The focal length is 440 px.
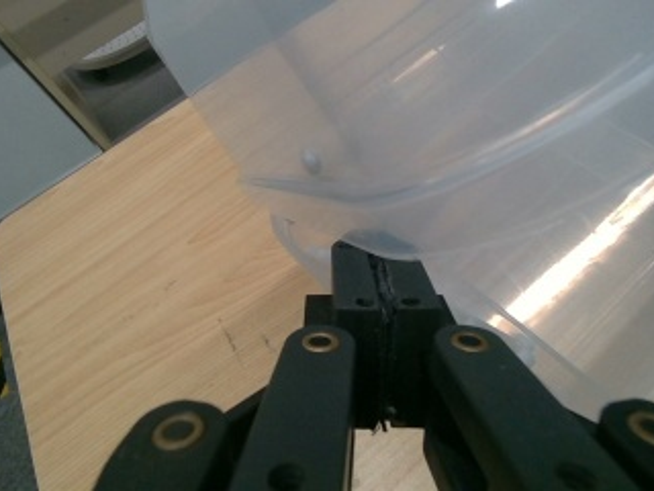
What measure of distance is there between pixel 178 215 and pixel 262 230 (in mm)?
85

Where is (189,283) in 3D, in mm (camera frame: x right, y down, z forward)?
(-105, 29, 337)

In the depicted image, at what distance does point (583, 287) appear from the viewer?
0.251 m

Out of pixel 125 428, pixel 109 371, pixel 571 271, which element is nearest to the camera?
pixel 571 271

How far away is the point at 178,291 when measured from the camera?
13.21 inches

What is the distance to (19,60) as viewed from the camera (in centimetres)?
111.1

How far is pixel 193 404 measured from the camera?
0.061 m

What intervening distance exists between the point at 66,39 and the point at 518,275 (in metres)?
1.334

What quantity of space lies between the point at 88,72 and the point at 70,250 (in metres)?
1.746

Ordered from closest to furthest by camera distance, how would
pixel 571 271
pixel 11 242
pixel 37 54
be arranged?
pixel 571 271 < pixel 11 242 < pixel 37 54

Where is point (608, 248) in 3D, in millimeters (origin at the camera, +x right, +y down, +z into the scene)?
(163, 2, 258)

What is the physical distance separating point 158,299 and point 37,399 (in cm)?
10.8

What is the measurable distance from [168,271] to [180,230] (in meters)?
0.039

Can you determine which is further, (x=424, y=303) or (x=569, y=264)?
(x=569, y=264)

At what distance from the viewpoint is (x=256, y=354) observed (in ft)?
0.953

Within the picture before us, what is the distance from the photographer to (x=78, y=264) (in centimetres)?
37.8

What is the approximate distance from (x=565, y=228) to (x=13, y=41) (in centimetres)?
134.5

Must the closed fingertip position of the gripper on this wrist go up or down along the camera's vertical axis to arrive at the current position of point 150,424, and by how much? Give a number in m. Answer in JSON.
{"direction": "down", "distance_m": 0.017}

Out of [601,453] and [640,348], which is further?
[640,348]

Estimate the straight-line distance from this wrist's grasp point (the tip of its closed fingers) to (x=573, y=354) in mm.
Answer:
181

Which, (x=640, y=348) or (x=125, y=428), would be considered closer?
(x=640, y=348)

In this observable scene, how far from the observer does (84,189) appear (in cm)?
43.1

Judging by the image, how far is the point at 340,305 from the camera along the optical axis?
8.3 cm

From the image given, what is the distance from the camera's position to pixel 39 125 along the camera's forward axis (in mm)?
1212

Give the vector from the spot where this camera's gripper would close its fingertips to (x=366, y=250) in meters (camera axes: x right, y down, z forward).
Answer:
(0.001, -0.005, 0.008)

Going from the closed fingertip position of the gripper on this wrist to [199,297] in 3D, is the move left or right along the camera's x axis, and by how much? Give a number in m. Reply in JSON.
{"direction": "left", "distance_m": 0.104}

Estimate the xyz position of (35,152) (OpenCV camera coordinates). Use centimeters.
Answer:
(-83.3, -26.7, 124.5)
